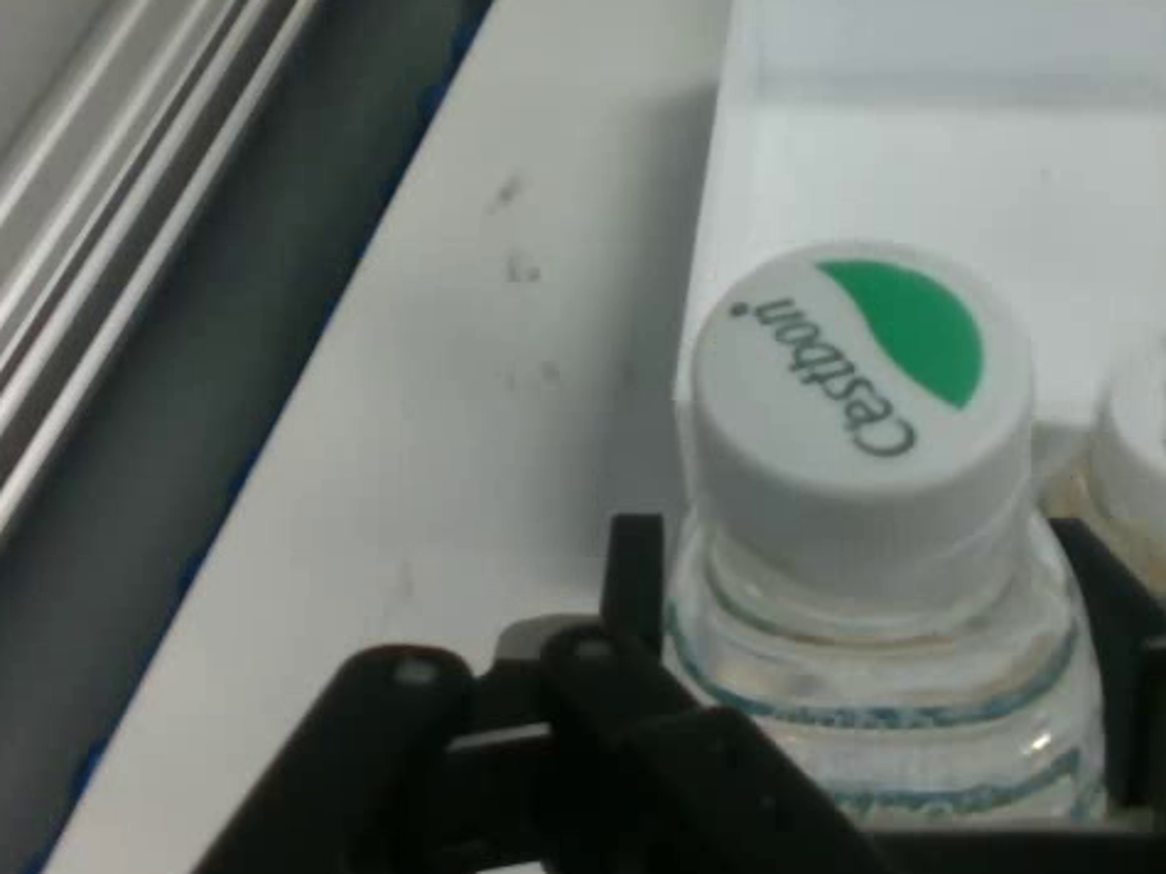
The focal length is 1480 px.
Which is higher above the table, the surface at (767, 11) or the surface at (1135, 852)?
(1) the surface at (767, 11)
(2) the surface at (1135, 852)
2
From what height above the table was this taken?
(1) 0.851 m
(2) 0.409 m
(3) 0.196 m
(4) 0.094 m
2
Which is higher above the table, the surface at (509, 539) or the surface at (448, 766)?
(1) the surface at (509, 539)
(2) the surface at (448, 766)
2
